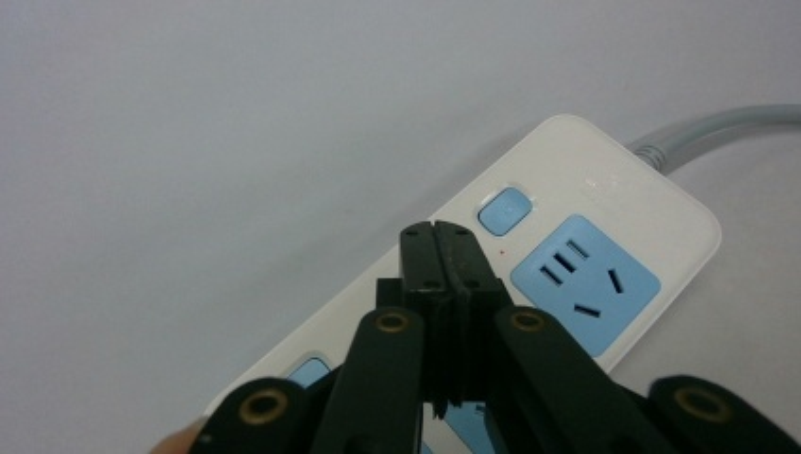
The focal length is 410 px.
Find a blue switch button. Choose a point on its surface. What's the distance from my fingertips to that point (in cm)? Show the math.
Where the fingertips would meet: pixel (435, 254), depth ≈ 11.4 cm
Blue switch button: pixel (507, 209), depth ≈ 13.9 cm
Ahead = object depth - fingertip depth = 13.9 - 11.4 = 2.5 cm
Right of the fingertips ≈ 2.6 cm
Down from the fingertips ≈ -1.4 cm
Distance = √(ahead² + right² + down²) = √(2.5² + 2.6² + (-1.4)²) = 3.9 cm
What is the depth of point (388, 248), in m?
0.167
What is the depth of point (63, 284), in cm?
16.4
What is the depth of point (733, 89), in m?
0.196
